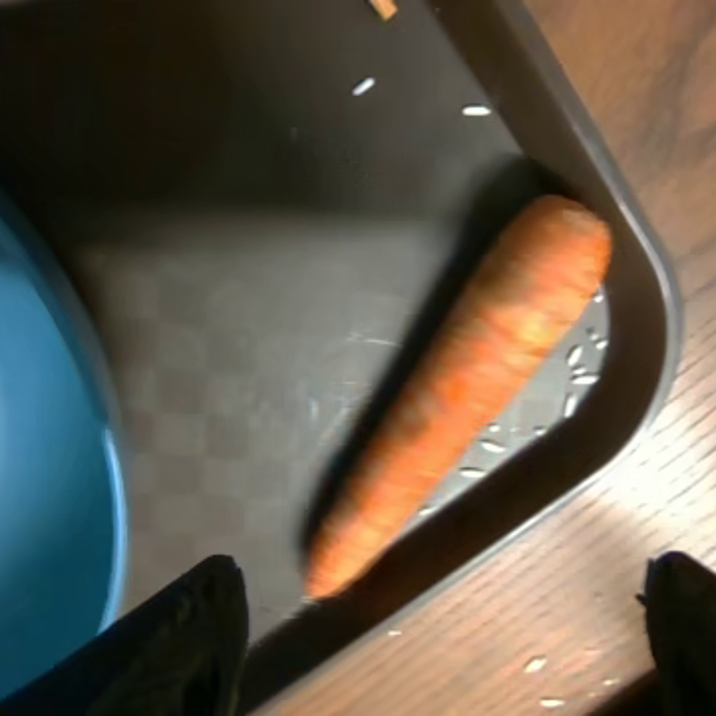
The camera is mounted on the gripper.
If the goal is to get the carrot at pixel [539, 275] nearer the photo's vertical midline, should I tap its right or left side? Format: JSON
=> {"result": "right"}
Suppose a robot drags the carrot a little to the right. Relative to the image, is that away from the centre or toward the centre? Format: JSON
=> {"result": "away from the centre"}
